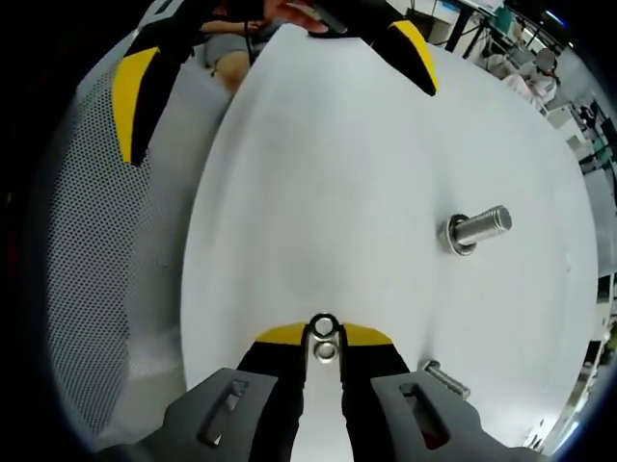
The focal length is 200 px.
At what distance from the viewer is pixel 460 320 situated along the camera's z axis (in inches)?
5.44

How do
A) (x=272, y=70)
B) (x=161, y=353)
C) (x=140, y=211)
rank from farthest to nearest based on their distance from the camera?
(x=272, y=70) → (x=161, y=353) → (x=140, y=211)

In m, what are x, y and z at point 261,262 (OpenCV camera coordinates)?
(-0.041, 0.020, 0.151)

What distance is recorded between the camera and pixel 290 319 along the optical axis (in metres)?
0.14

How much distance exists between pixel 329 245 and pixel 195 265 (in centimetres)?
11.3

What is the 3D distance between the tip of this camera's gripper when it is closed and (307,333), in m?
0.04

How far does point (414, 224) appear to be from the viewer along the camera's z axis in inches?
6.14

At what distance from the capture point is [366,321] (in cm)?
14.1

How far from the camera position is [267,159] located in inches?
6.66

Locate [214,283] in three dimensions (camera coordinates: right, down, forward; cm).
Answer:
(-8.2, 3.9, 14.7)

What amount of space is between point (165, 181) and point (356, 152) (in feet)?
0.59

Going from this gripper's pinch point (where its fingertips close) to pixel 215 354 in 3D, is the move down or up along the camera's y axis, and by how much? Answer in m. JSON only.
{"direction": "down", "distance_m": 0.038}

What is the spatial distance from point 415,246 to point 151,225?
23.5 centimetres

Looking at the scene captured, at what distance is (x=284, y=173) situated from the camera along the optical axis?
166mm

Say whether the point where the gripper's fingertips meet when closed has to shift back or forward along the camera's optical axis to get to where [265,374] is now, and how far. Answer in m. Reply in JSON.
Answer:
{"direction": "back", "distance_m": 0.067}

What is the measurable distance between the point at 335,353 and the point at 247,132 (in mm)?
212

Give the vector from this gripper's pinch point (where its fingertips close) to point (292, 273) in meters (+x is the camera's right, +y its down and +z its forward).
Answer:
(-0.021, -0.033, 0.023)

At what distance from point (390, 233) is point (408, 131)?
4.50 inches

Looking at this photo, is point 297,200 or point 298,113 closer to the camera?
point 297,200

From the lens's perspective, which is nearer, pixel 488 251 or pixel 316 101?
pixel 488 251

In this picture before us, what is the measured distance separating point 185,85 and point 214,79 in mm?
45

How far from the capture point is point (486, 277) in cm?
14.5

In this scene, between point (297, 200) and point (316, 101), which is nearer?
point (297, 200)

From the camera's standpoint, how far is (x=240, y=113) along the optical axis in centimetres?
18.3

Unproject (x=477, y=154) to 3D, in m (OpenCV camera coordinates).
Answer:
(0.194, -0.098, 0.174)

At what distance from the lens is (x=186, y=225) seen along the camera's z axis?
0.18 meters

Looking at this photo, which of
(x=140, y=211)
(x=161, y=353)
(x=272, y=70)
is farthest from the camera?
(x=272, y=70)
